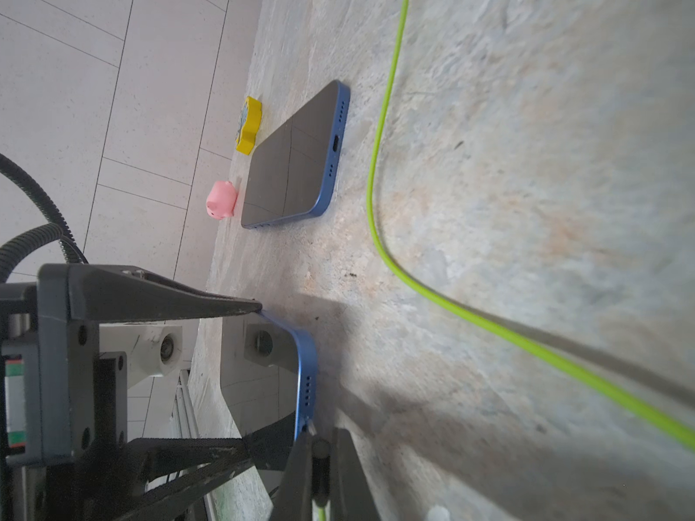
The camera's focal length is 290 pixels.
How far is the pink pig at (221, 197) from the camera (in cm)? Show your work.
True size ≈ 4.5 cm
Edges: (217, 219), (225, 181)
Size in the image = √((225 − 217)² + (219 − 181)²) = 39 px
Distance = focal length × true size / size in the image = 290 × 4.5 / 39 = 33.5 cm
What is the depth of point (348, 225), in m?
0.14
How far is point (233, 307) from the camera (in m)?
0.16
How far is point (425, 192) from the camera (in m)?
0.10
